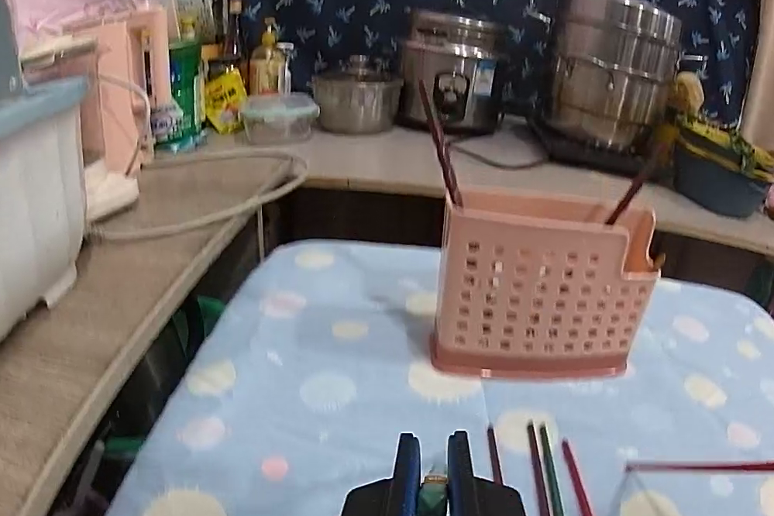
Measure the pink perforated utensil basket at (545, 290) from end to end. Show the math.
True size ≈ 16.0 cm
Endpoints: (537, 378), (557, 197)
Size in the image = √((557 - 537)² + (378 - 197)²) = 182 px
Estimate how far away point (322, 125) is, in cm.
90.2
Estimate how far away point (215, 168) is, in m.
0.609
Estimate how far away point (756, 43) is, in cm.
92.7
